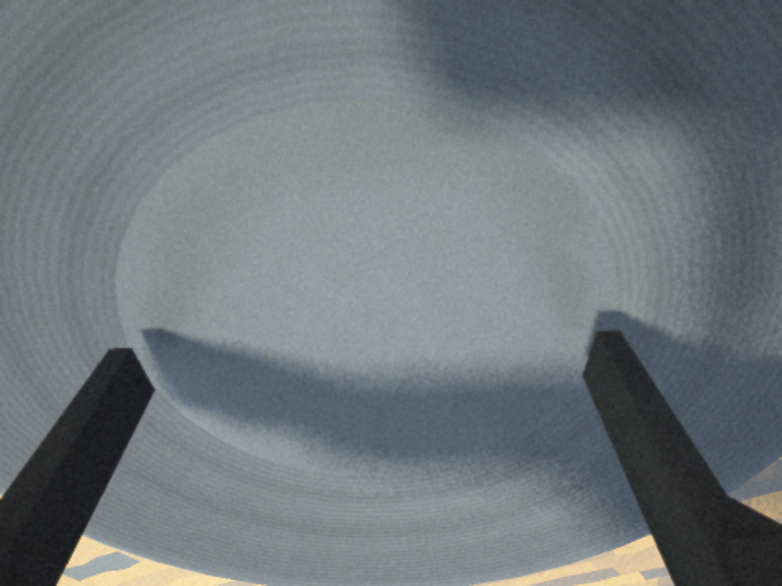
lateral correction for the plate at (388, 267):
0.006 m right
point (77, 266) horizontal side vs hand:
left
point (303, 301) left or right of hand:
left
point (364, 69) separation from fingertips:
0.063 m
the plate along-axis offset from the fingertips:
0.009 m
